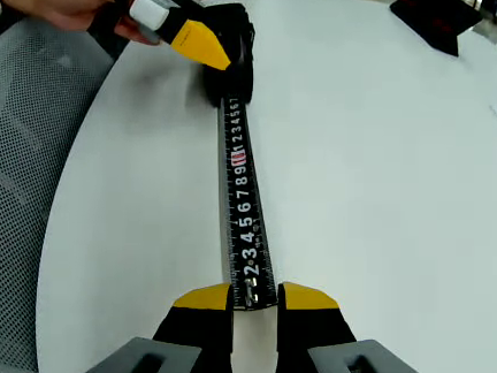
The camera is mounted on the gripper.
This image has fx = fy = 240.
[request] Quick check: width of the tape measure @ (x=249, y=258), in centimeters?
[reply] About 2.2cm, judging by the image.
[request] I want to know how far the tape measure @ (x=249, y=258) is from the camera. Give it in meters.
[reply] Its depth is about 0.122m.
